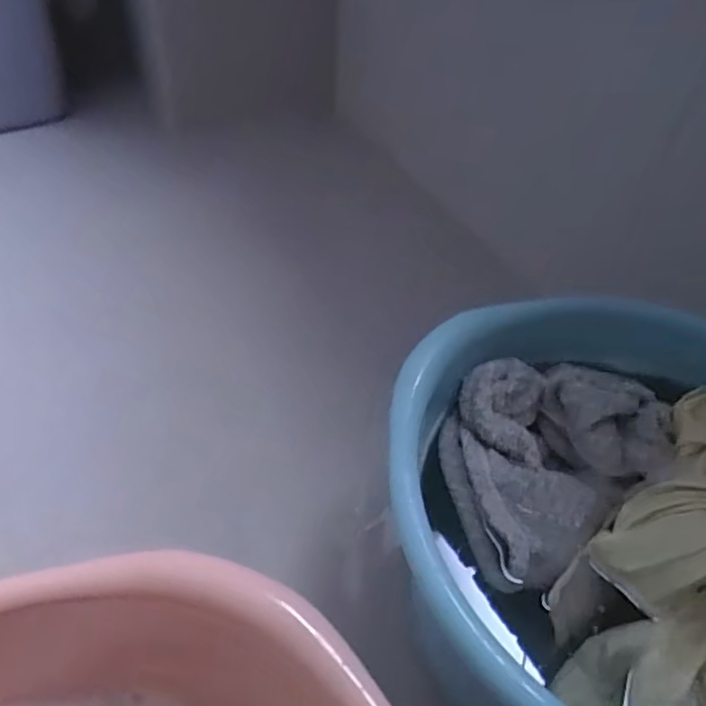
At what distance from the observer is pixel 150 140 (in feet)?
2.773

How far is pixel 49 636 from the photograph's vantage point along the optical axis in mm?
339

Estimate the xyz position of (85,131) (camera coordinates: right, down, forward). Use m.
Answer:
(-0.387, -0.320, 0.867)

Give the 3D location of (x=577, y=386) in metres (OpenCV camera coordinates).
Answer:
(0.151, 0.023, 0.403)

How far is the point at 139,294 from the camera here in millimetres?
957

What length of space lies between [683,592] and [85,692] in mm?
339

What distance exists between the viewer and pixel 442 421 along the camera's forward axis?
0.430 metres

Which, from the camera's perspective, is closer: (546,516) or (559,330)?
(546,516)

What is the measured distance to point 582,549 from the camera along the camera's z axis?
0.357 m

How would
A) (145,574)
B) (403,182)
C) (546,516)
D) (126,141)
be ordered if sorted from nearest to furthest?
(145,574), (546,516), (403,182), (126,141)

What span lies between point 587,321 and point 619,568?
0.171m

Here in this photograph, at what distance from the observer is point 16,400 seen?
0.952 metres

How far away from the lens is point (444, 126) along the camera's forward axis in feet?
1.986

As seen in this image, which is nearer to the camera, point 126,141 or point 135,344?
point 126,141

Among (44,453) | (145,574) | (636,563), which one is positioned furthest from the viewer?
(44,453)

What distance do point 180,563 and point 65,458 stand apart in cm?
78.6

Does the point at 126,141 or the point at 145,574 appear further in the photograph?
the point at 126,141

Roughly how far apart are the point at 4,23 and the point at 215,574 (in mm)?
775

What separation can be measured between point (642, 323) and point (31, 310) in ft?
2.947

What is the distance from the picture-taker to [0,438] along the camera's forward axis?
3.095 ft

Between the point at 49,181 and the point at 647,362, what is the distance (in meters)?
0.855

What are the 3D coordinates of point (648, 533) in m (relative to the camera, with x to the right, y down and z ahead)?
(0.165, 0.101, 0.335)

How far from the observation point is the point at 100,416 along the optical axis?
38.81 inches
